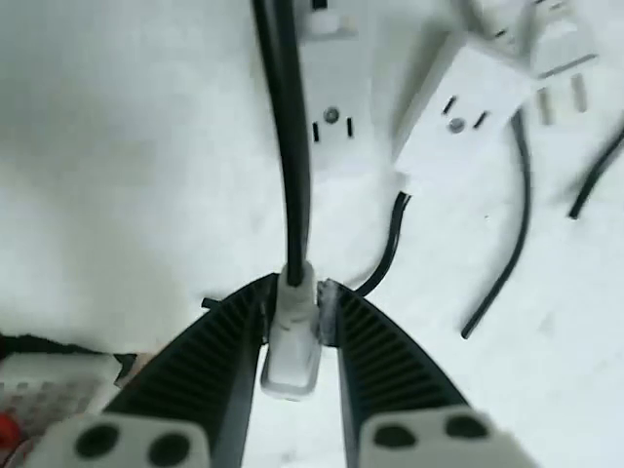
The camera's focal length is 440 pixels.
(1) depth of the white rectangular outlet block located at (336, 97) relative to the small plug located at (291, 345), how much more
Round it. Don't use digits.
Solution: three centimetres
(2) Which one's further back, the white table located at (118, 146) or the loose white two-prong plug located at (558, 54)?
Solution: the white table
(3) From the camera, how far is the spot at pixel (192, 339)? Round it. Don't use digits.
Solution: ten centimetres
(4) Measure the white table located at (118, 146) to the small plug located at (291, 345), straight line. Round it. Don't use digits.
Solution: eleven centimetres
